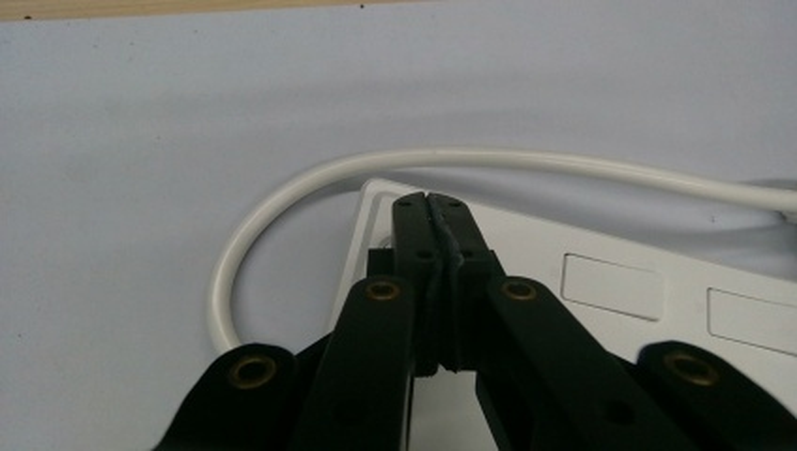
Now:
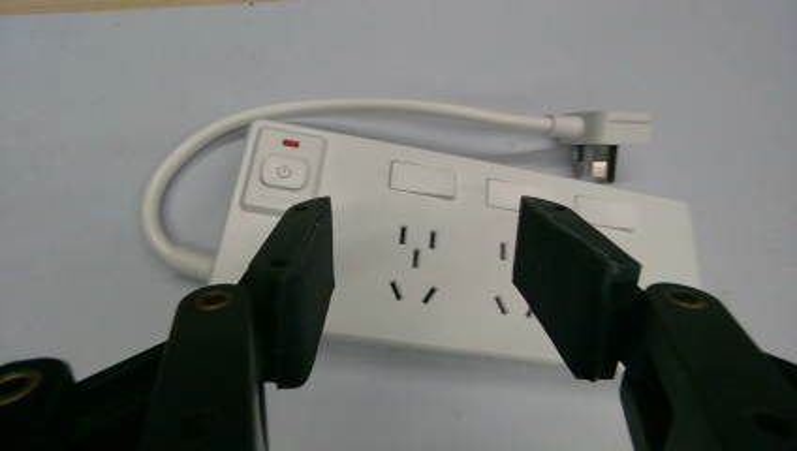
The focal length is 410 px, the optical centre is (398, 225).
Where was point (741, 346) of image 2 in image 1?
on the gripper
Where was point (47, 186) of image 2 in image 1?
[95, 250]
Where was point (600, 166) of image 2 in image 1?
out of view
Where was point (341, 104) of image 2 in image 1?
[486, 156]
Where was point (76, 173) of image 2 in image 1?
[130, 233]
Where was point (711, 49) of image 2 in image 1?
out of view
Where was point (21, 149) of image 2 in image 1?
[69, 196]
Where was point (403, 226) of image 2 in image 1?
hidden
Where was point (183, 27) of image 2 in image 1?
[275, 36]
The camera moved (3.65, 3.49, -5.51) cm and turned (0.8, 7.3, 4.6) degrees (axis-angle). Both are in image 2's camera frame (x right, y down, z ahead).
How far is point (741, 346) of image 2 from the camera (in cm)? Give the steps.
Same point in image 1: it moves with the camera, so can't triangulate
Estimated depth ≈ 6.1 cm
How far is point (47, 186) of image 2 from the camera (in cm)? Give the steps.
Same point in image 1: (95, 250)
Lens distortion: small
Corrected for the turn = (95, 250) rotated by (-0.8, -7.3, -4.6) degrees = (9, 288)
Disparity in y = 288 − 186 = 102 px
Pixels from centre = 288 − 225 = 63 px
Depth = (focal length × move down − pixels from centre × move ahead) ÷ disparity = (410 × 3.49 − 63 × (-5.51)) ÷ 102 = (1430.9 − (-347.13)) ÷ 102 = 1778.03 ÷ 102 = 17.4 cm
